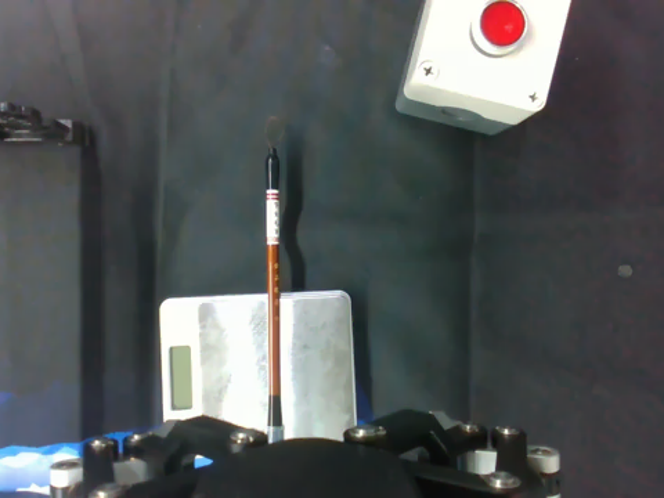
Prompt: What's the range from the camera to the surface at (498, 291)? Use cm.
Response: 43.2 centimeters.

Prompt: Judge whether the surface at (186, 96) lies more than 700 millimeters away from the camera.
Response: no

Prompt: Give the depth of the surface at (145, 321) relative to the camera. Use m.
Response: That's 0.422 meters.

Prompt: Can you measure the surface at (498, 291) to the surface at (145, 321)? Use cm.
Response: About 24.1 centimeters, straight-line.

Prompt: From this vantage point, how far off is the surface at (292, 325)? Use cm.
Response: Around 41.5 centimeters.

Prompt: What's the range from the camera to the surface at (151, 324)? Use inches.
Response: That's 16.6 inches.

